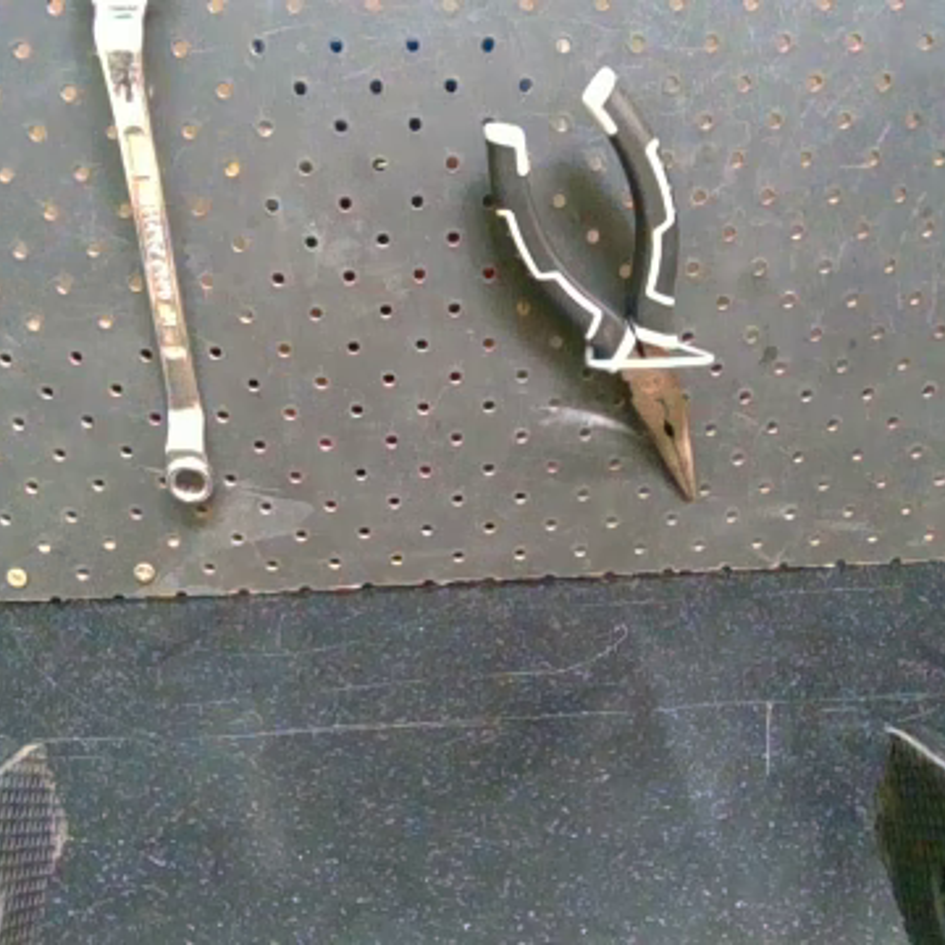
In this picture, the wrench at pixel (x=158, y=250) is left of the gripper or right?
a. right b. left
b. left
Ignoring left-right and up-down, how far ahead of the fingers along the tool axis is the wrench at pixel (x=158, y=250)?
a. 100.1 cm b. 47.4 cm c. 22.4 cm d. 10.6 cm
c. 22.4 cm
